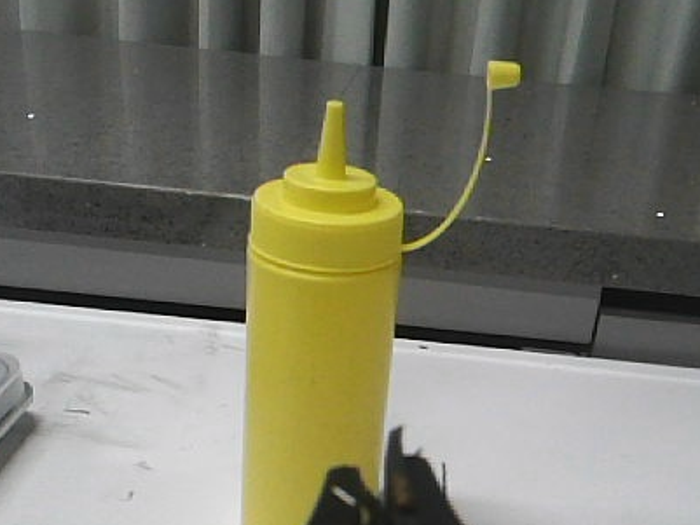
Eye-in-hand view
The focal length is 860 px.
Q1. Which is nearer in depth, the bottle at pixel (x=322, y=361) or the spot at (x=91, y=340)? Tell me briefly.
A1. The bottle at pixel (x=322, y=361), by the look of it.

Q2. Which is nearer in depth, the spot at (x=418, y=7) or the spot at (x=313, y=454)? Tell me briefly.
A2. The spot at (x=313, y=454), by the look of it.

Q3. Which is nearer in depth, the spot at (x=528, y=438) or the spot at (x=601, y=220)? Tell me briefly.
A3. The spot at (x=528, y=438), by the look of it.

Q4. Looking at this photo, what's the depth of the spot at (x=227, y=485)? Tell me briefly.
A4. About 43.4 cm.

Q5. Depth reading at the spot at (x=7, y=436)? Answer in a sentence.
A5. The camera is 46.1 cm from the spot at (x=7, y=436).

